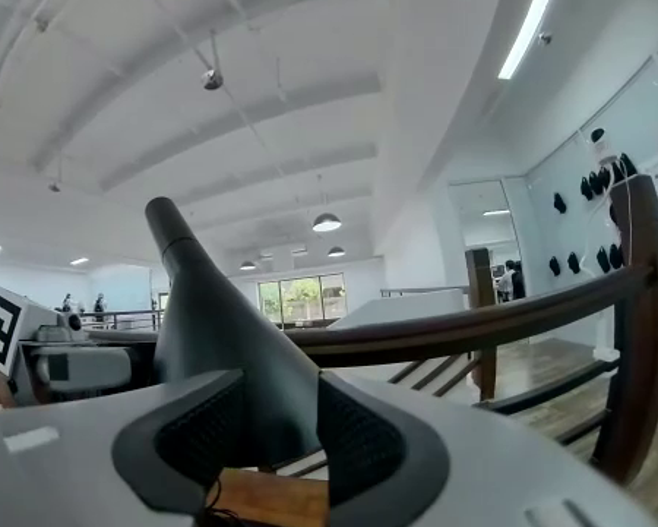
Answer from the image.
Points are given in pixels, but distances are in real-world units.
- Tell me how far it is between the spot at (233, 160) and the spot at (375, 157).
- ~2.78 m.
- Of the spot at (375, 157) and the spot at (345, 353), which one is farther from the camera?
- The spot at (375, 157).
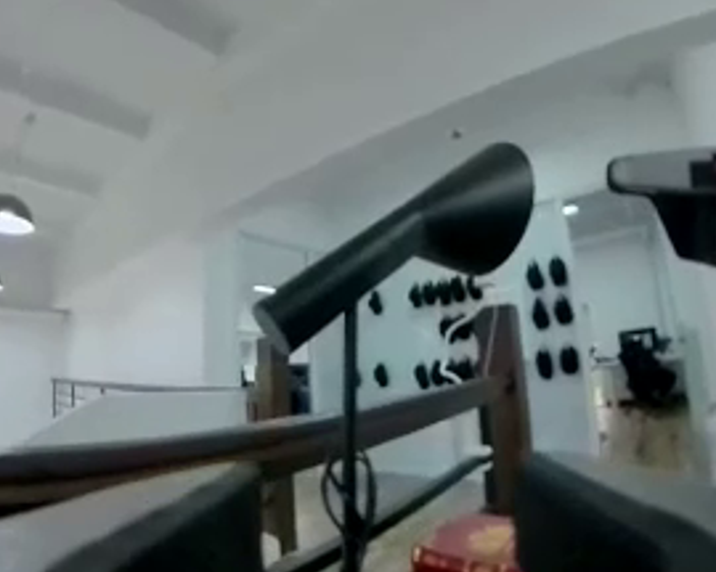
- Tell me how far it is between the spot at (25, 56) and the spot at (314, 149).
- ~3.09 m.
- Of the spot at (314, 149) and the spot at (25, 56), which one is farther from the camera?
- The spot at (25, 56).
